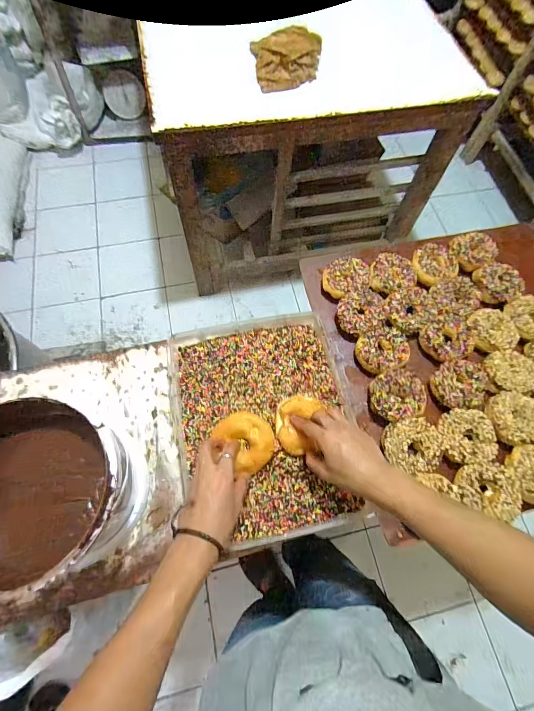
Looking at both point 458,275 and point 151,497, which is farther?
point 458,275

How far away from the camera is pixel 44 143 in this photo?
6.847 ft

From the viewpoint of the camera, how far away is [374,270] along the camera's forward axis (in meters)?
0.71

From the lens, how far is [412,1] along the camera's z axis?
1312 millimetres

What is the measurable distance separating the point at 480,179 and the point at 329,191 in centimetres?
135.8

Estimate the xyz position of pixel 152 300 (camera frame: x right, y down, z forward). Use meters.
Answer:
(-0.555, -0.270, 1.662)

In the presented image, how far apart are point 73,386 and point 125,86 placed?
237.9 centimetres

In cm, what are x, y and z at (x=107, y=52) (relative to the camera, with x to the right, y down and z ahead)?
(-97.2, -185.3, 208.7)

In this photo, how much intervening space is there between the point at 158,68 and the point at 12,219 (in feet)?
4.39

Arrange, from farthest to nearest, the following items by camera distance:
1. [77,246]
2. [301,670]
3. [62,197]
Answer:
1. [62,197]
2. [77,246]
3. [301,670]

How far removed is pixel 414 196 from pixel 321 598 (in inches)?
58.39

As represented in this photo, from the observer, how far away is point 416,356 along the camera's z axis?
0.64 meters

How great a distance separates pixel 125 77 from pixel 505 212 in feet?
8.02

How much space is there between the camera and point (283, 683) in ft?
1.26

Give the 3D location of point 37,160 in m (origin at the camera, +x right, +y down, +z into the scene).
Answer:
(-1.399, -1.191, 2.082)

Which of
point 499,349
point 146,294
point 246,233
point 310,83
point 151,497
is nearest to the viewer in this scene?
point 151,497

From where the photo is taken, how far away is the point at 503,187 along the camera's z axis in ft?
6.82

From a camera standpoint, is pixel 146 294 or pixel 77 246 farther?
pixel 77 246

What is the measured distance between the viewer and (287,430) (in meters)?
0.54

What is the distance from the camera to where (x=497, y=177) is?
2157 millimetres

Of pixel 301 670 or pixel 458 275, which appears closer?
pixel 301 670

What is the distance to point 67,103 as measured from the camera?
2.03 meters

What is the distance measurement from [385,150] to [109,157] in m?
1.72
